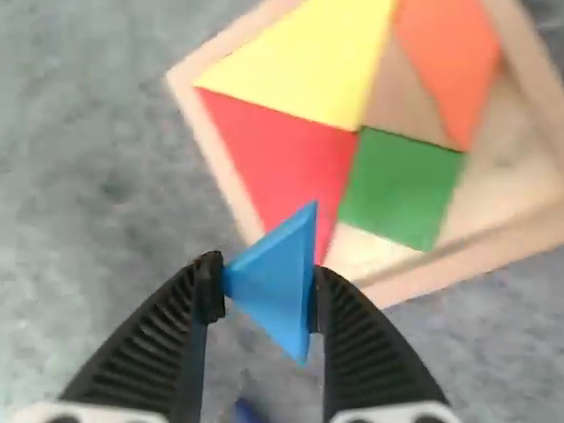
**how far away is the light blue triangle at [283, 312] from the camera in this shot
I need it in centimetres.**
12.4 centimeters.

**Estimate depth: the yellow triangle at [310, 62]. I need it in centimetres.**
18.2 centimeters.

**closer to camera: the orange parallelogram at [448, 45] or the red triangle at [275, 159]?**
The orange parallelogram.

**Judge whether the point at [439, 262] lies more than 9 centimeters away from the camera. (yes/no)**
Yes.

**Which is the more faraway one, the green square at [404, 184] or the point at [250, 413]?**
The point at [250, 413].

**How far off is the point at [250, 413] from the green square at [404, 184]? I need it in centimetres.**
13.5 centimeters.

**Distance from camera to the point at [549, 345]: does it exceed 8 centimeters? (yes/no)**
Yes.

